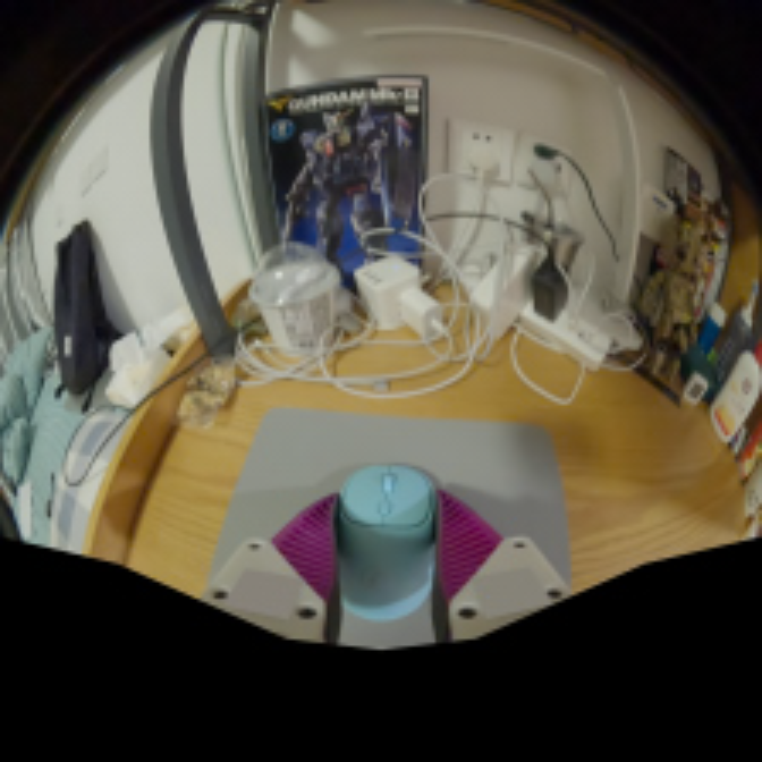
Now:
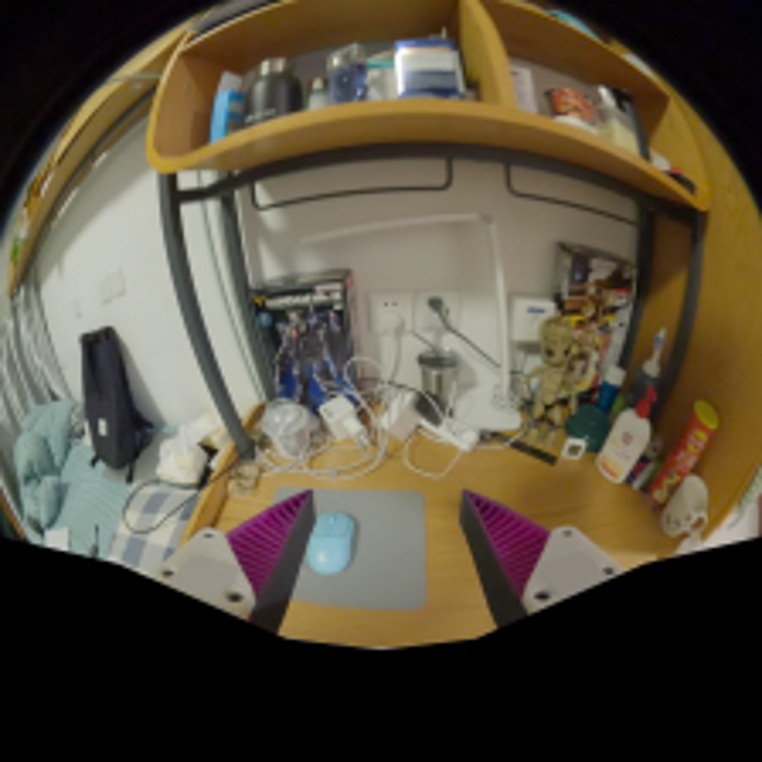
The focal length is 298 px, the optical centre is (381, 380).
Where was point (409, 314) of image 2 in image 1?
[508, 159]
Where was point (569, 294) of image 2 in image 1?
[688, 200]
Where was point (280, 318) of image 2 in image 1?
[309, 125]
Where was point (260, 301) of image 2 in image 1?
[280, 105]
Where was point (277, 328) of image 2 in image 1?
[301, 141]
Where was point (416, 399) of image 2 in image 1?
[536, 265]
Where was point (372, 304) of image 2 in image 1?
[454, 134]
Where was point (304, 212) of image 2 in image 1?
[364, 30]
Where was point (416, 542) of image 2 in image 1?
[553, 528]
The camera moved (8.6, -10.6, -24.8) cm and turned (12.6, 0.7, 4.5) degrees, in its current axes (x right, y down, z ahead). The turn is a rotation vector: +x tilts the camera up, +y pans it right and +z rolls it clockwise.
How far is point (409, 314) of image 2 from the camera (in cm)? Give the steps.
Match in image 1: (508, 159)
Lens distortion: too large to triangulate
Depth ≈ 59.1 cm
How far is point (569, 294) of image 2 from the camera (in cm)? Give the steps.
Match in image 1: (688, 200)
Lens distortion: too large to triangulate
Depth ≈ 46.1 cm
